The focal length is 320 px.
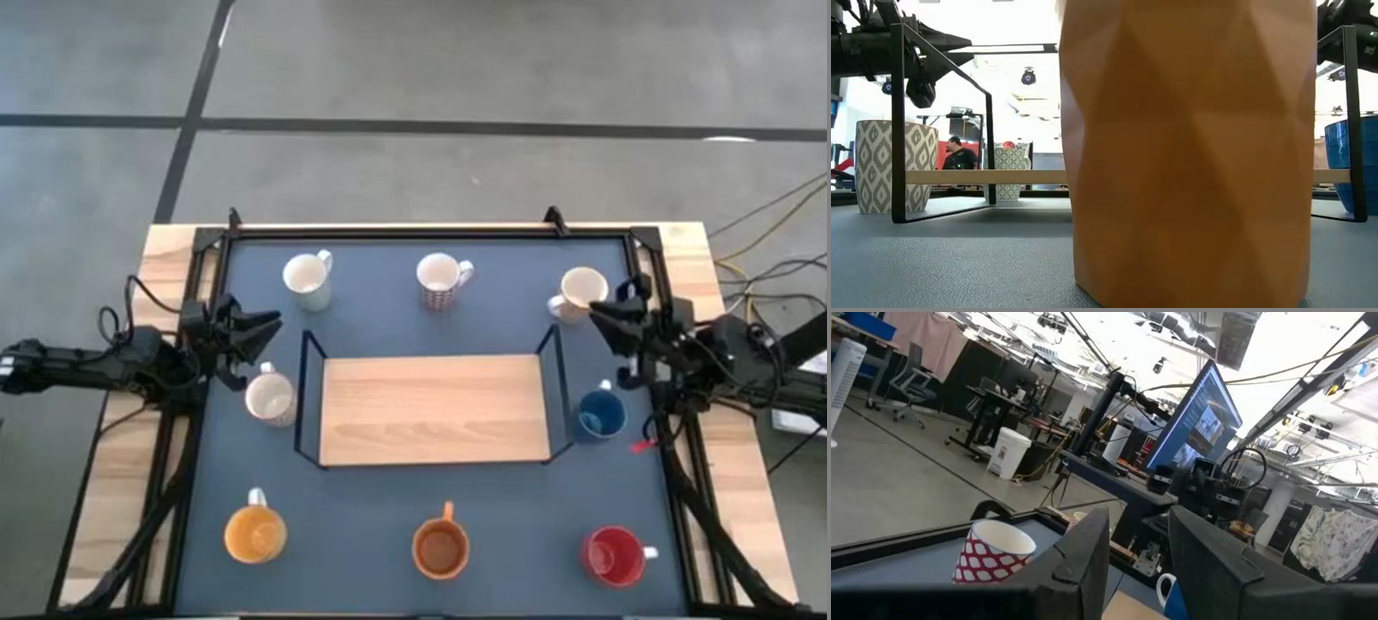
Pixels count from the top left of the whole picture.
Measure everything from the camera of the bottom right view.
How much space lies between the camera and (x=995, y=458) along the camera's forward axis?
357.4 cm

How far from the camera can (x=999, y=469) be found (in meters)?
3.580

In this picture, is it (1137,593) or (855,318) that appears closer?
(1137,593)

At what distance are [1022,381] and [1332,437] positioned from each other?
4.237 metres

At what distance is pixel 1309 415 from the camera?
4.292 m

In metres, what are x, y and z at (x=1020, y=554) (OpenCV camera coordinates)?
(-0.098, 0.103, 0.370)

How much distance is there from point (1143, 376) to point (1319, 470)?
9.256 feet

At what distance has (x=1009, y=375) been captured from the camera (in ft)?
13.322

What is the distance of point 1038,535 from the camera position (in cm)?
72.8

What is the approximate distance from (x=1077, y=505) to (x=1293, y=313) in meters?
2.884

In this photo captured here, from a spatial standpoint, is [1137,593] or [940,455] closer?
[1137,593]

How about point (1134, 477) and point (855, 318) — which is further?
point (855, 318)

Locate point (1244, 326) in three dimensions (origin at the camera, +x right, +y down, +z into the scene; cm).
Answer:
(125.6, -126.2, 279.4)

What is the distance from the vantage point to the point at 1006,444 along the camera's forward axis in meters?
3.536

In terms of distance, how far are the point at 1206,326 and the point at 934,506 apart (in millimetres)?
3086

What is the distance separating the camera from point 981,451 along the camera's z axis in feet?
12.328

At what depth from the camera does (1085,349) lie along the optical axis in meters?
4.894
